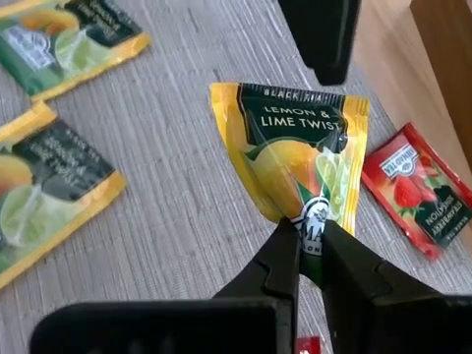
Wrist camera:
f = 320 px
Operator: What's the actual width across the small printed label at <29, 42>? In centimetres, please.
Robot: 2
